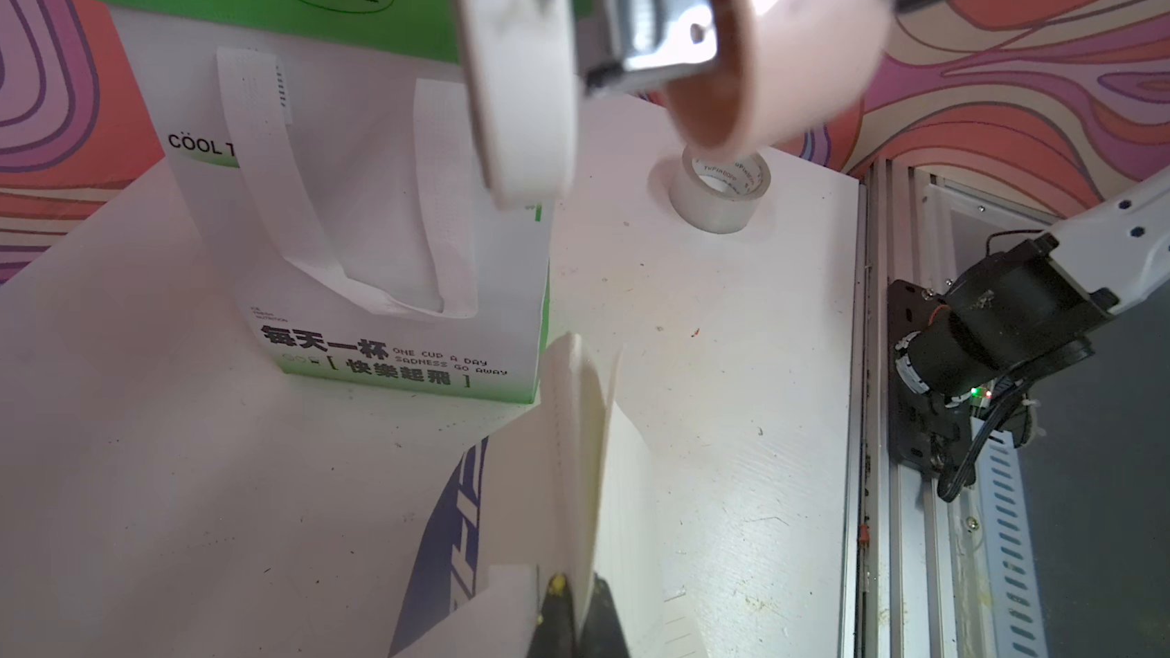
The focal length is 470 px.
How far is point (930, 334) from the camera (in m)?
0.412
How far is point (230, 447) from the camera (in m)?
0.342
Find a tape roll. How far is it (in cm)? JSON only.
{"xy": [720, 193], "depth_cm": 48.1}
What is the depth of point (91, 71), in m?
0.408
